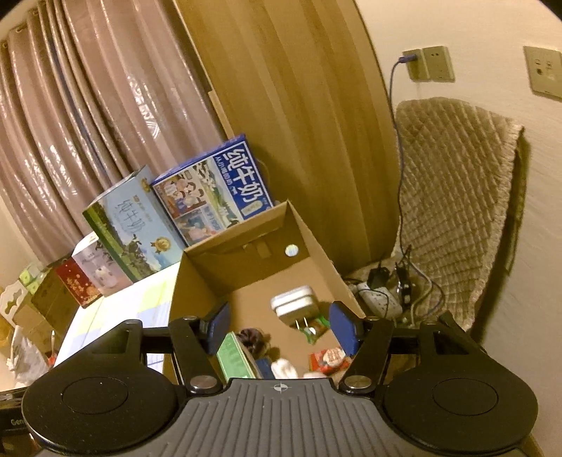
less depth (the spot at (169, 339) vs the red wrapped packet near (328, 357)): spot at (169, 339)
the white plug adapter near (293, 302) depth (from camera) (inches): 14.3
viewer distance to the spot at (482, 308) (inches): 24.9
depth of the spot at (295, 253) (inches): 19.9
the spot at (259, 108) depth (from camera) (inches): 26.0
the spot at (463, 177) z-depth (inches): 18.9
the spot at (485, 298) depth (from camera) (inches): 23.8
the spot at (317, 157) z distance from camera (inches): 30.1
